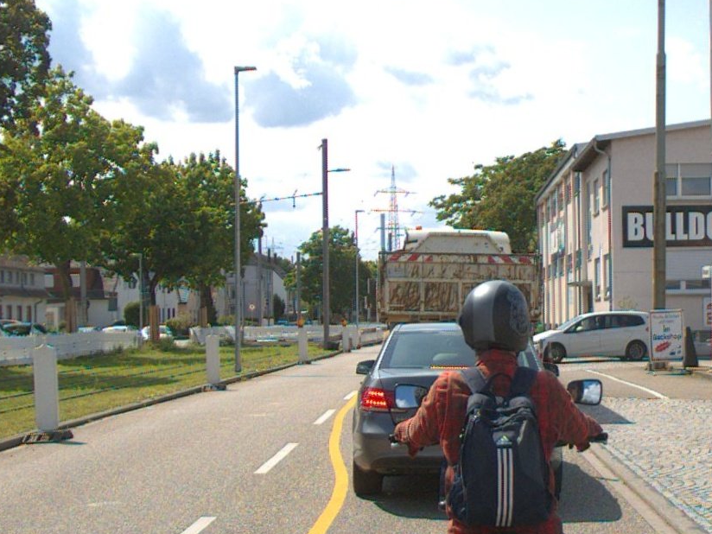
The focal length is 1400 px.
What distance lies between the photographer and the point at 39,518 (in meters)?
11.3

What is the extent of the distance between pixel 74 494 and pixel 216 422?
8.10 m

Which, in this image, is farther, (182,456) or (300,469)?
(182,456)

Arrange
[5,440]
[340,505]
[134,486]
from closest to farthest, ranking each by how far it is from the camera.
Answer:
[340,505] → [134,486] → [5,440]

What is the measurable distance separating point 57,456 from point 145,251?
5972 cm

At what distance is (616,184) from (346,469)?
36470mm

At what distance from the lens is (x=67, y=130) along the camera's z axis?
59.3m

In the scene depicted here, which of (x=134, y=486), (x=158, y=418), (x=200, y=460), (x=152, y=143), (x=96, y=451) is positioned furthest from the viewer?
(x=152, y=143)

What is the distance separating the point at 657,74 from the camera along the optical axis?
36.5 meters

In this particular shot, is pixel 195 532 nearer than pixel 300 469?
Yes

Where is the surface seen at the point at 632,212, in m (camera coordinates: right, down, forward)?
(9.86, -1.88, 49.11)

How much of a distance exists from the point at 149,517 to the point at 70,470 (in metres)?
3.95

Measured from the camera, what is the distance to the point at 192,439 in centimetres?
1809

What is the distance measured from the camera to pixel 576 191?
6348 centimetres

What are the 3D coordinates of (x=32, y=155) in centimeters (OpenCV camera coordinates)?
(-1260, -410, 5623)

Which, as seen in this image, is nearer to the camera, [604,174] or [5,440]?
[5,440]

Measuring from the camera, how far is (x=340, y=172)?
70324 millimetres

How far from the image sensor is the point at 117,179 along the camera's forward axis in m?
60.0

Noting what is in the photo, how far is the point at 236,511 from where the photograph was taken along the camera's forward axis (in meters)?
11.3

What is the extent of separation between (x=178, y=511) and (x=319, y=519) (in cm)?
126

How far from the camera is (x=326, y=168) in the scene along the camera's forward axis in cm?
7056

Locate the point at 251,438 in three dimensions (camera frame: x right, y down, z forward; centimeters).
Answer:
(-133, 210, 1804)

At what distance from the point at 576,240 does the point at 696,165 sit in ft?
47.6
